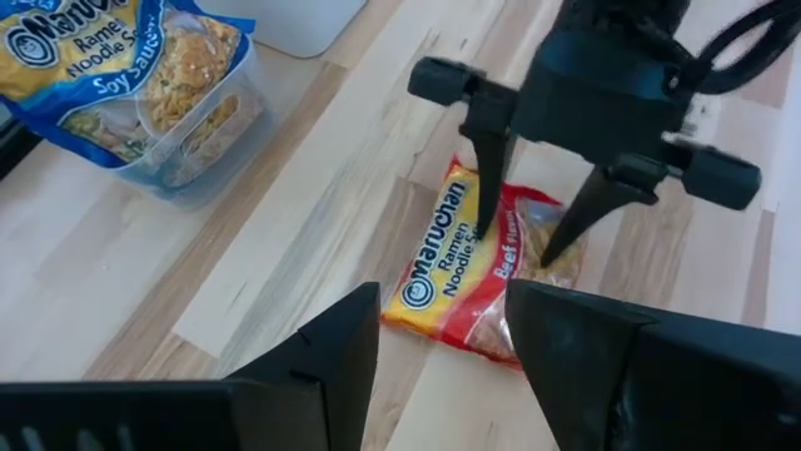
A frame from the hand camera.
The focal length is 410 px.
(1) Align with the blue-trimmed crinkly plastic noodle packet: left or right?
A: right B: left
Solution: B
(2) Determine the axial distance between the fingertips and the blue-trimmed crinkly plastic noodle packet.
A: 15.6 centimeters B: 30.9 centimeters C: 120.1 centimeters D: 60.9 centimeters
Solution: A
